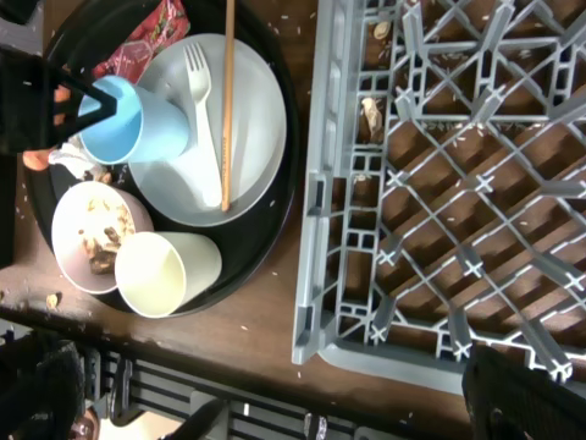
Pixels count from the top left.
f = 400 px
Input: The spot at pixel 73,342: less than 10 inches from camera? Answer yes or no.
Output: no
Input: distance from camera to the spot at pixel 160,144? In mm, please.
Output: 366 millimetres.
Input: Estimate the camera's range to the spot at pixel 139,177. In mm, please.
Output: The camera is 431 millimetres from the spot at pixel 139,177.
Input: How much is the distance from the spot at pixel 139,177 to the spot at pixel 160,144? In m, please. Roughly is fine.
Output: My estimate is 0.08 metres.
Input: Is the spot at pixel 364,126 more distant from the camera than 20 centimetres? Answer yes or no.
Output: yes
